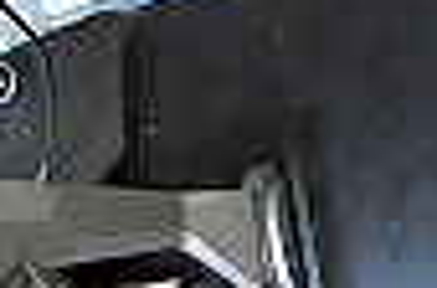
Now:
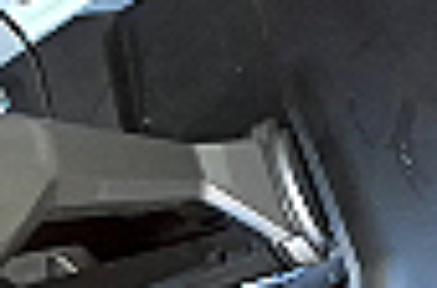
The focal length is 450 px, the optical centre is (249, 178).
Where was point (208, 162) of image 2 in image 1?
[194, 212]
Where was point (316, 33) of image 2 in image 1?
[331, 83]
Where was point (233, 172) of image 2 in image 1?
[218, 222]
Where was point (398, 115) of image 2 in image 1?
[395, 183]
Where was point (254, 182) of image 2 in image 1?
[237, 232]
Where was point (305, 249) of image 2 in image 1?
out of view
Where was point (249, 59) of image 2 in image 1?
[261, 91]
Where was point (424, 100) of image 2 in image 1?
[423, 173]
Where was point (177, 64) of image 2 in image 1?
[189, 80]
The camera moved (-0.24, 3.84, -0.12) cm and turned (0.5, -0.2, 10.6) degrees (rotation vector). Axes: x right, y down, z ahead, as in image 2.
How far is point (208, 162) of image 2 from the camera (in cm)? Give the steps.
Same point in image 1: (194, 212)
Lens distortion: small
Without the rotation = (194, 212) rotated by (-0.5, 0.2, -10.6) degrees = (203, 225)
Shift in y = 225 - 162 = 63 px
Pixels from centre = 225 - 178 = 47 px
Depth = (focal length * move down - pixels from centre * move ahead) / shift = (450 * 3.84 - 47 * (-0.12)) / 63 = (1728 - (-5.64)) / 63 = 1733.64 / 63 = 27.5 cm
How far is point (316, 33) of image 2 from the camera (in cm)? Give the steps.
Same point in image 1: (331, 83)
Lens distortion: small
Without the rotation = (331, 83) rotated by (-0.5, 0.2, -10.6) degrees = (314, 73)
Shift in y = 73 - 33 = 40 px
Pixels from centre = 73 - 178 = -105 px
Depth = (focal length * move down - pixels from centre * move ahead) / shift = (450 * 3.84 - (-105) * (-0.12)) / 40 = (1728 - 12.6) / 40 = 1715.4 / 40 = 42.9 cm
